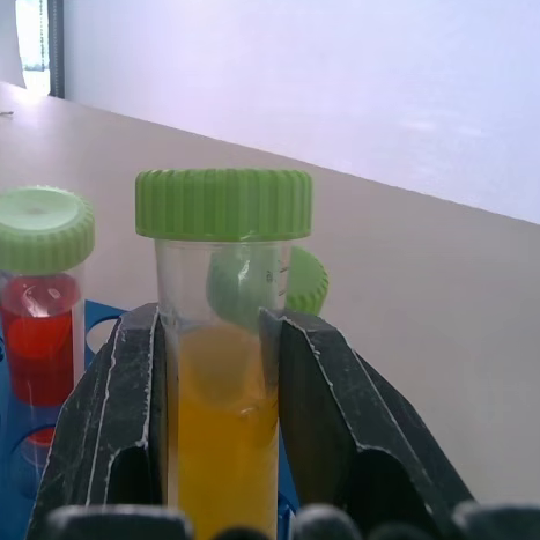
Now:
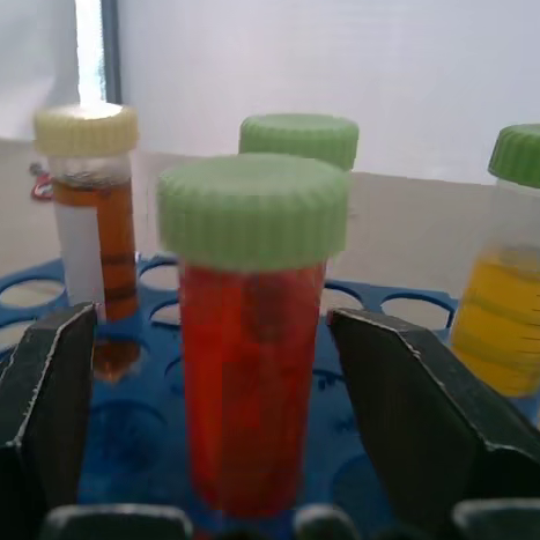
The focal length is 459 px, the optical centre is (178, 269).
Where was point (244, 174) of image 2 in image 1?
moved
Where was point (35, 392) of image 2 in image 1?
on the gripper
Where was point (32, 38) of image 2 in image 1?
out of view
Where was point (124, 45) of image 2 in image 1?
out of view
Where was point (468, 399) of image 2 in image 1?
on the gripper
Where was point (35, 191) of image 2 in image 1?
out of view
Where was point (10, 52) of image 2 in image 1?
out of view
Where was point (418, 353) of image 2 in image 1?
on the gripper
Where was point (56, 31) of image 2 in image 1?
out of view
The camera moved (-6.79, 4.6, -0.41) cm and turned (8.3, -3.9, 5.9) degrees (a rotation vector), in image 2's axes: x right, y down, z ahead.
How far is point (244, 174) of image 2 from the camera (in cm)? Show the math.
Match in image 1: it moved, so can't triangulate
Depth ≈ 8.3 cm
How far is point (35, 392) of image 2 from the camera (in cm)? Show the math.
Match in image 1: it moves with the camera, so can't triangulate
Depth ≈ 6.4 cm
